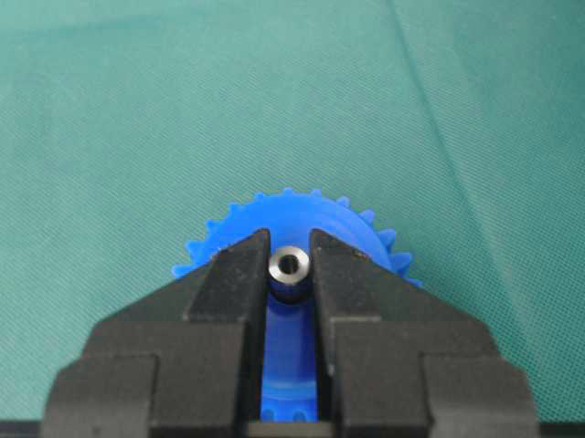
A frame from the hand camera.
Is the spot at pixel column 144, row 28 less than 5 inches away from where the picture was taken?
No.
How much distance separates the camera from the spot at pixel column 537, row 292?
8.3 inches.
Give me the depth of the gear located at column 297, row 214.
7.1 inches.
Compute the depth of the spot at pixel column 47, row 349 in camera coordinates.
8.1 inches.
